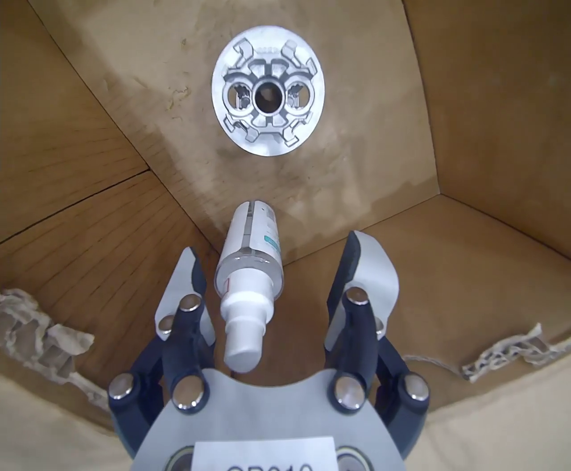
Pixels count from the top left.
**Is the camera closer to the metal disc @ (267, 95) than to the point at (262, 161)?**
yes

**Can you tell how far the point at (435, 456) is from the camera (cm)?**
9.4 cm

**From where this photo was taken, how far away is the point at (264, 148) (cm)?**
16.5 cm

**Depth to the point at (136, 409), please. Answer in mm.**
62 mm

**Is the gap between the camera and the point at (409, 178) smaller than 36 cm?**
yes

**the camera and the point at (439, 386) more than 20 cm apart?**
no

